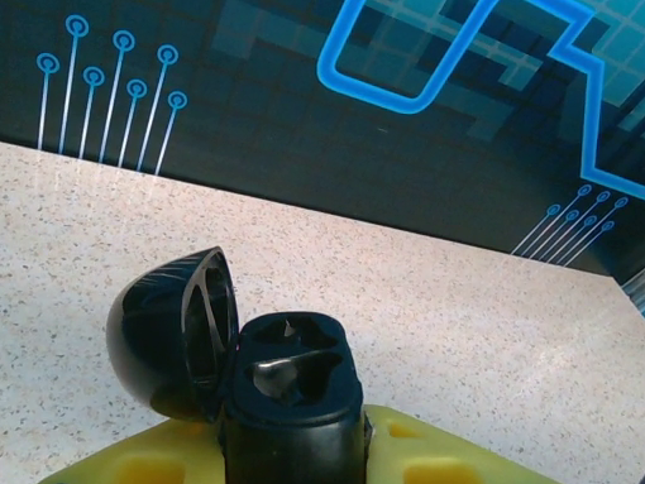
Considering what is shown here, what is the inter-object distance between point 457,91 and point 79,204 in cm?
38.3

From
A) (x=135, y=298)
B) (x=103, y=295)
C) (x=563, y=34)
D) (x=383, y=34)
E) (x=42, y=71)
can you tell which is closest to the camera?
(x=135, y=298)

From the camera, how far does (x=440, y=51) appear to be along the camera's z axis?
1.571 feet

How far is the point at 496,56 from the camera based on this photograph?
496 mm

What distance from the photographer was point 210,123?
477mm

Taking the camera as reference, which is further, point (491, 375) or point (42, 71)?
point (491, 375)

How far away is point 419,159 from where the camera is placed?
0.567m

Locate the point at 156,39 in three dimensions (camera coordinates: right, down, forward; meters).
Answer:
(-0.141, -0.172, 0.412)

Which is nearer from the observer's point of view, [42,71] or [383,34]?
[42,71]

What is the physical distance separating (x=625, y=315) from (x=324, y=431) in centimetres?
81.0

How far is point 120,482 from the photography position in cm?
6.7

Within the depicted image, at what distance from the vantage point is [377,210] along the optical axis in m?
0.606

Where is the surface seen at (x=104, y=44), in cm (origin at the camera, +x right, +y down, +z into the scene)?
(-18.4, -16.6, 40.5)

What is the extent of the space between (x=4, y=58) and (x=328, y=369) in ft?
1.453

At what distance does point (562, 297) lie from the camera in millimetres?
697

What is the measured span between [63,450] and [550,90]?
21.72 inches

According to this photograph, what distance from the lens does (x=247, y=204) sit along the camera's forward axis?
0.530m

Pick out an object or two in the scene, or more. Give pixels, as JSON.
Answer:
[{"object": "black charging case", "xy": [291, 394]}]
